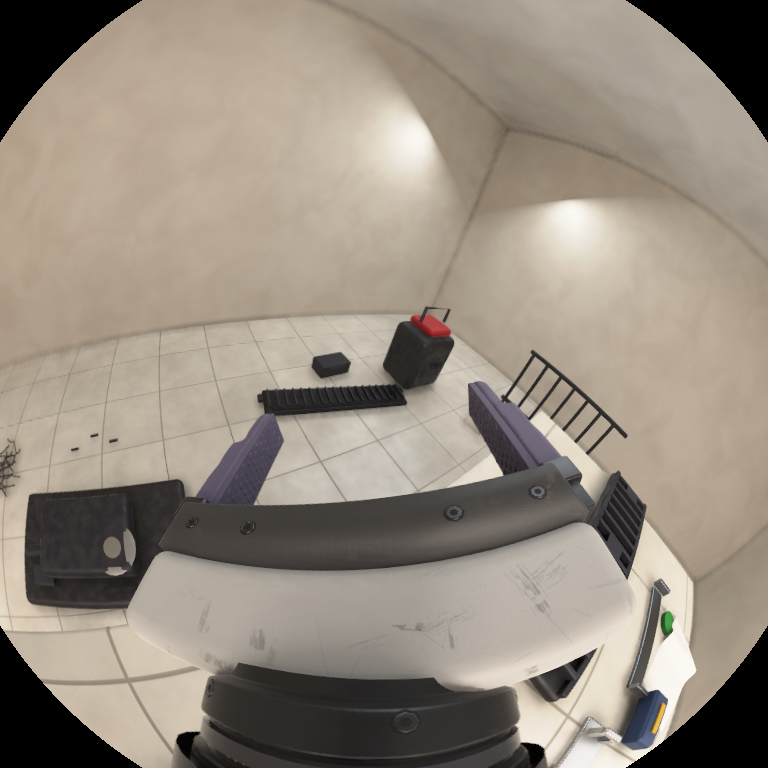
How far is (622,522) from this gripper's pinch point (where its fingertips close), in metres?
0.508

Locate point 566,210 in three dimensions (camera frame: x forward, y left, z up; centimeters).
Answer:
(171.9, -163.8, 155.7)

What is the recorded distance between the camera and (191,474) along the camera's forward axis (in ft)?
2.919

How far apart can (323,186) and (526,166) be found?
2.011 metres

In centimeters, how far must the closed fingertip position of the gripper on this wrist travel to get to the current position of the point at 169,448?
124.4

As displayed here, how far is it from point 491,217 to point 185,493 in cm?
322.3

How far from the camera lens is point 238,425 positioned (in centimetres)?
117.3

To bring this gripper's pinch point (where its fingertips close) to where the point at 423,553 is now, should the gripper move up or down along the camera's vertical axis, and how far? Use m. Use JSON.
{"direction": "down", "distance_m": 0.016}

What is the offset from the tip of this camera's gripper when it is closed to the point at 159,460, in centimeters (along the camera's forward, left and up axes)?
(70.8, 95.1, -31.0)

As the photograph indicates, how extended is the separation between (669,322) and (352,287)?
2762 millimetres

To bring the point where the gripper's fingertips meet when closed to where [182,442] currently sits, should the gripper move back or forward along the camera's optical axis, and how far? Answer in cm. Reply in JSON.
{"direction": "forward", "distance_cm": 82.4}

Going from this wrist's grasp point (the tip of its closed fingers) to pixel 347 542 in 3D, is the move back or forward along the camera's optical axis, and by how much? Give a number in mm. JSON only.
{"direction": "back", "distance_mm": 100}

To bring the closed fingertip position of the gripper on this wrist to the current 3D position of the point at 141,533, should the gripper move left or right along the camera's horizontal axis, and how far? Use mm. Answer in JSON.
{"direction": "left", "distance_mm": 831}

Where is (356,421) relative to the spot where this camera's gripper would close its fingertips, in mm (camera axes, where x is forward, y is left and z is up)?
(1315, 141, -186)

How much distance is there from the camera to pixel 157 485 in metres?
0.738

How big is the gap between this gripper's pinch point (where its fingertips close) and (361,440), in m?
1.255

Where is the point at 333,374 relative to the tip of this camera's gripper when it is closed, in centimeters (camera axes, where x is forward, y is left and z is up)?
(153.8, 30.8, 7.6)

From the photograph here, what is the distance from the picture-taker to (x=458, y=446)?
156.6 centimetres

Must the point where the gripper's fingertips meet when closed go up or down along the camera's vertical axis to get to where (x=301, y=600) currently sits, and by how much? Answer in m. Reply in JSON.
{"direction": "down", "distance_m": 0.023}

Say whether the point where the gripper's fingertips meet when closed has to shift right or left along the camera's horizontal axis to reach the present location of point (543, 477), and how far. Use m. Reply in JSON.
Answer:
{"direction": "right", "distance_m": 0.047}
